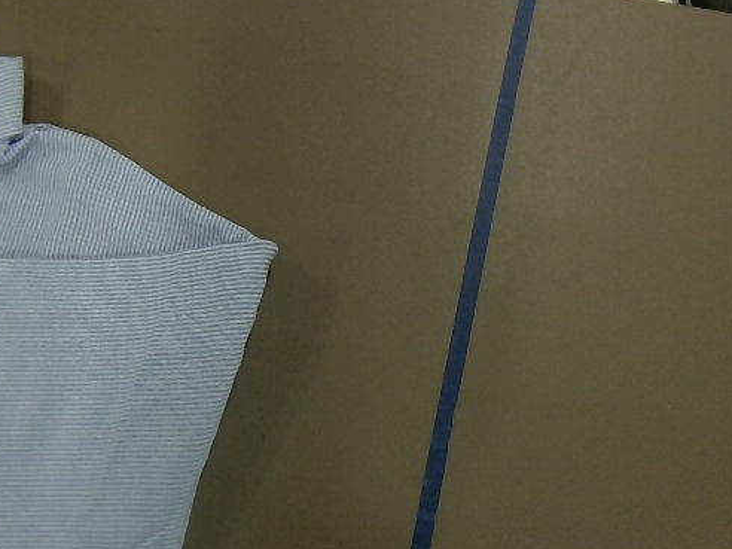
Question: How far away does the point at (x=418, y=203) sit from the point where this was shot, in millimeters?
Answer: Roughly 394 mm from the viewpoint.

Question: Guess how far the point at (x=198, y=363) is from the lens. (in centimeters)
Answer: It's about 36.3 cm away.

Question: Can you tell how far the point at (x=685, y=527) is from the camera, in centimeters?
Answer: About 35.7 cm from the camera.

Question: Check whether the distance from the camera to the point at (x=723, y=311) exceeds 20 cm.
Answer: Yes.

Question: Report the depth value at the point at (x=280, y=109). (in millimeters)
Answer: Somewhere near 406 mm.

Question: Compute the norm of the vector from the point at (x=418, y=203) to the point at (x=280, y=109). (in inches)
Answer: Somewhere around 3.9 in.

